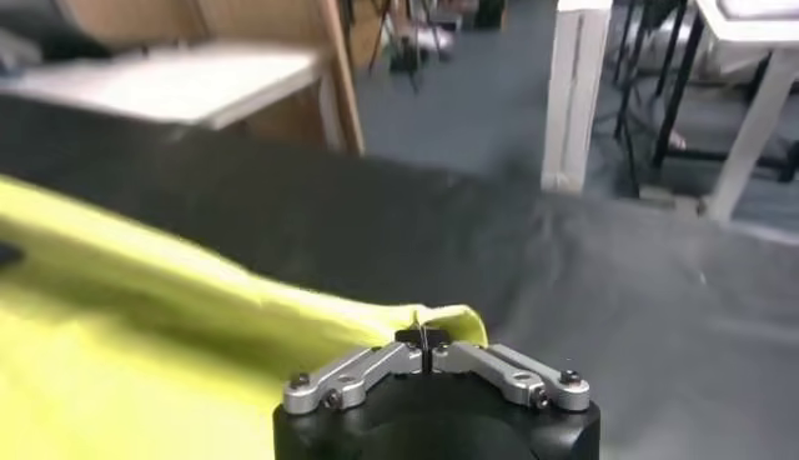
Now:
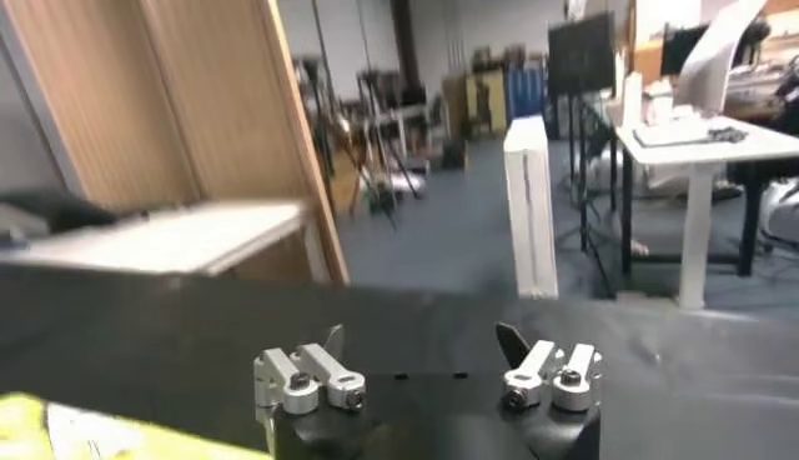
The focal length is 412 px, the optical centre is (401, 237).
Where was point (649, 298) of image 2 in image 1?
[675, 195]
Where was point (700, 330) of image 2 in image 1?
[754, 250]
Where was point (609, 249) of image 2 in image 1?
[644, 138]
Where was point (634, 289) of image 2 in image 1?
[661, 184]
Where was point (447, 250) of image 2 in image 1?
[469, 121]
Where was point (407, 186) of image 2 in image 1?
[434, 45]
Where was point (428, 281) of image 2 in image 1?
[446, 153]
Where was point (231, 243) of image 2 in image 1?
[238, 92]
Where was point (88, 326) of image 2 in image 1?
[88, 173]
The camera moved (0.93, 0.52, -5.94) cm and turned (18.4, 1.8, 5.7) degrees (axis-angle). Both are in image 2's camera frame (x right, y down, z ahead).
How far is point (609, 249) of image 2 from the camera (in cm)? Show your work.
Same point in image 1: (644, 138)
Lens distortion: small
With the camera's turn undone = (644, 138) rotated by (-18.4, -1.8, -5.7) degrees = (615, 251)
Disparity in x = 615 − 609 = 6 px, too small to triangulate
Depth by eye ≈ 235.2 cm
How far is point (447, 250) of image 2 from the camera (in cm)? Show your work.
Same point in image 1: (469, 121)
Lens distortion: small
With the camera's turn undone = (469, 121) rotated by (-18.4, -1.8, -5.7) degrees = (448, 251)
Disparity in x = 448 − 447 = 1 px, too small to triangulate
Depth by eye ≈ 290.5 cm
